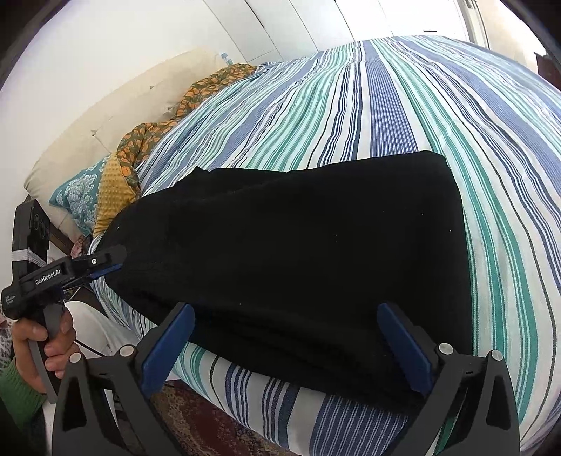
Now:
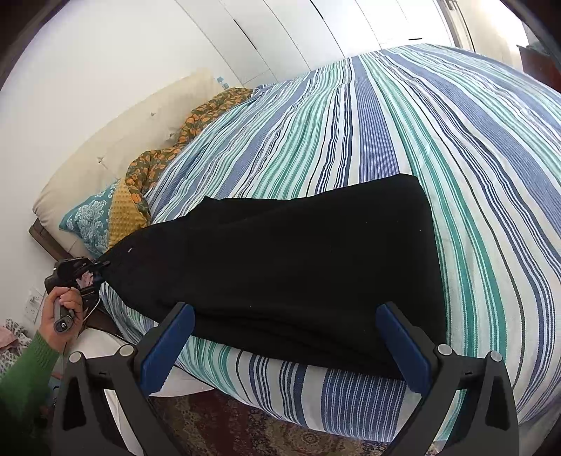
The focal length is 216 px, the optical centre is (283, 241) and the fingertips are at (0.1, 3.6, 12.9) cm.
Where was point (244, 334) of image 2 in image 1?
[227, 338]
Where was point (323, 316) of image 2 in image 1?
[325, 327]
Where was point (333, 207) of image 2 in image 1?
[341, 181]
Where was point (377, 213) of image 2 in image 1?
[398, 192]
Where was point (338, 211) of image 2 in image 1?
[348, 188]
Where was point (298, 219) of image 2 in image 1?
[301, 196]
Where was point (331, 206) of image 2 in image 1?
[338, 179]
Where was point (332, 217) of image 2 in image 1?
[340, 193]
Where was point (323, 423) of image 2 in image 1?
[310, 453]
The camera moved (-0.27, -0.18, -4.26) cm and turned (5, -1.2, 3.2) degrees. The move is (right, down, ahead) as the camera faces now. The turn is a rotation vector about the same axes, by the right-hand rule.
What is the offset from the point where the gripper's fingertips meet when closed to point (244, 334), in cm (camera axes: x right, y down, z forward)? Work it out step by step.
In image 1: (227, 338)
Lens distortion: large, but it mostly cancels out here
Corrected for the turn = (227, 338) rotated by (-5, 1.2, -3.2) degrees = (236, 364)
Disparity in y = 364 - 334 = 30 px
Pixels from centre = 364 - 241 = 123 px
Depth = (focal length * move down - pixels from centre * move ahead) / disparity = (216 * (-0.18) - 123 * (-4.26)) / 30 = (-38.88 - (-523.98)) / 30 = 485.1 / 30 = 16.2 cm
Right of the camera ≈ -3.2 cm
Down from the camera ≈ 7.5 cm
Offset = (right, down, depth) - fingertips = (-3.2, 7.5, 16.2) - (0.1, 3.6, 12.9) = (-3.3, 3.9, 3.3) cm
If I closed now, would that point be between the fingertips? no
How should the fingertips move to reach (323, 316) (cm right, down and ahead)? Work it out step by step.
In image 1: (325, 327)
Lens distortion: small
Corrected for the turn = (325, 327) rotated by (-5, 1.2, -3.2) degrees = (337, 347)
Disparity in y = 347 - 316 = 31 px
Pixels from centre = 347 - 241 = 106 px
Depth = (focal length * move down - pixels from centre * move ahead) / disparity = (216 * (-0.18) - 106 * (-4.26)) / 31 = (-38.88 - (-451.56)) / 31 = 412.68 / 31 = 13.3 cm
Right of the camera ≈ 2.6 cm
Down from the camera ≈ 4.9 cm
Offset = (right, down, depth) - fingertips = (2.6, 4.9, 13.3) - (0.1, 3.6, 12.9) = (2.5, 1.3, 0.4) cm
If I closed now, would that point be between the fingertips? maybe
